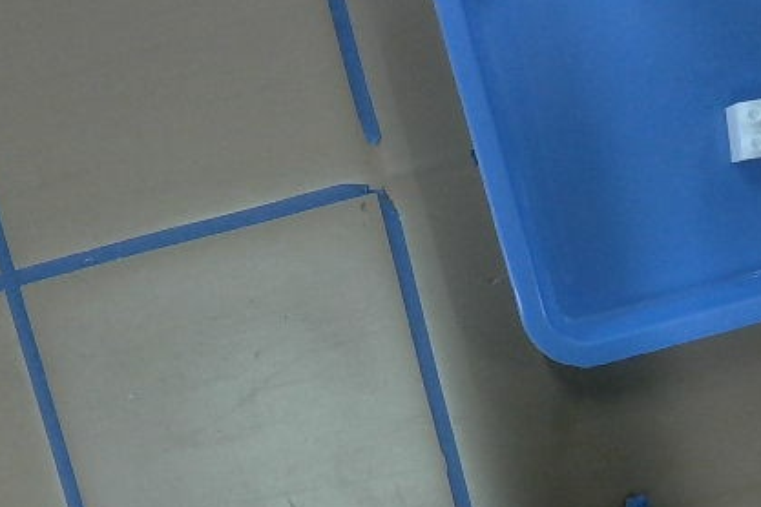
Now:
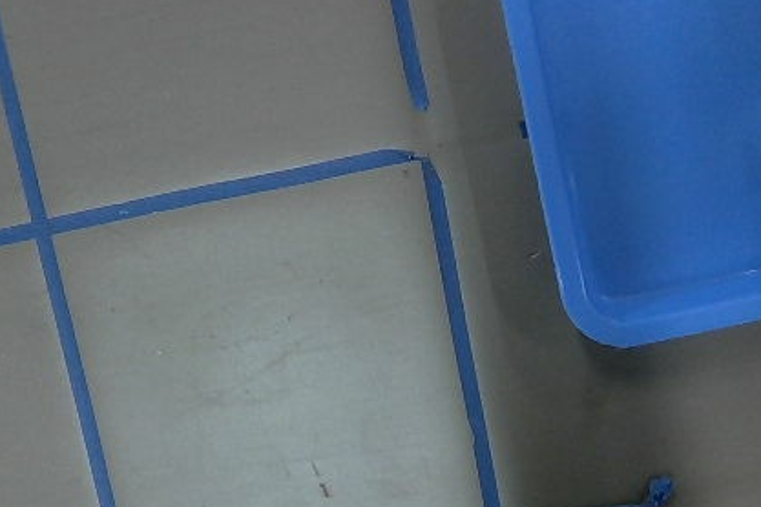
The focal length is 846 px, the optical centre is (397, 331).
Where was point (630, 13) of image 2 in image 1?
[574, 36]
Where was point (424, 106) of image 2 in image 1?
[376, 140]
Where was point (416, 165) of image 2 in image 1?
[373, 197]
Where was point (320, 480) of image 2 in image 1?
out of view
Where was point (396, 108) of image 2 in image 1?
[350, 143]
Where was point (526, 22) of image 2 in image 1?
[468, 52]
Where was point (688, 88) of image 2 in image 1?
[637, 106]
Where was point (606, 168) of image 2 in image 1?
[561, 190]
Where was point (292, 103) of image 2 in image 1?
[248, 143]
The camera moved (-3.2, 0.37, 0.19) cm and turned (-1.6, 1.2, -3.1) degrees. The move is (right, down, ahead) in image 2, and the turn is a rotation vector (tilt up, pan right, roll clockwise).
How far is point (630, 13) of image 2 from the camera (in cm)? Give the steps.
Same point in image 1: (574, 36)
Lens distortion: small
Corrected for the turn = (574, 36) rotated by (1.6, -1.2, 3.1) degrees = (574, 20)
Disparity in x = 574 - 630 = -56 px
Pixels from centre = 574 - 397 = 177 px
Depth = (focal length · move right - pixels from centre · move ahead) / disparity = (846 · (-3.2) - 177 · 0.19) / (-56) = (-2707.2 - 33.63) / (-56) = -2740.83 / (-56) = 48.9 cm
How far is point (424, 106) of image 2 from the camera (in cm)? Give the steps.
Same point in image 1: (376, 140)
Lens distortion: small
Corrected for the turn = (376, 140) rotated by (1.6, -1.2, 3.1) degrees = (369, 114)
Disparity in x = 369 - 424 = -55 px
Pixels from centre = 369 - 397 = -28 px
Depth = (focal length · move right - pixels from centre · move ahead) / disparity = (846 · (-3.2) - (-28) · 0.19) / (-55) = (-2707.2 - (-5.32)) / (-55) = -2701.88 / (-55) = 49.1 cm
